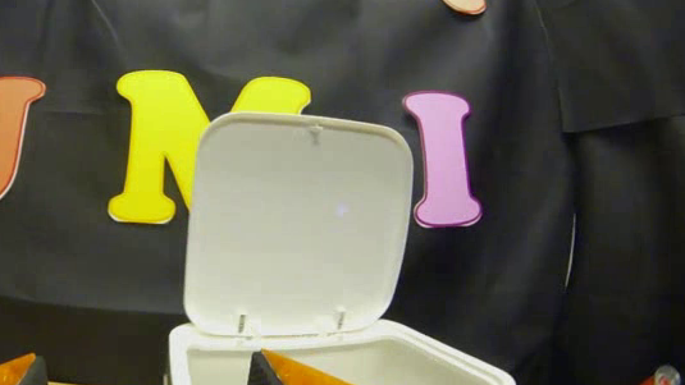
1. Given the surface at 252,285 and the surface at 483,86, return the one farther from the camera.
The farther one is the surface at 483,86.
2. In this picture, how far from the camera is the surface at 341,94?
Estimated at 75.6 cm.
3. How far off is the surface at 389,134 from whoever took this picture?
I'd say 34.3 cm.
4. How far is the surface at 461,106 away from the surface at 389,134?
About 57.9 cm.
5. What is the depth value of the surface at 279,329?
31.2 cm, roughly.
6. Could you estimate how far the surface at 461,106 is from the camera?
The surface at 461,106 sits about 85.4 cm away.
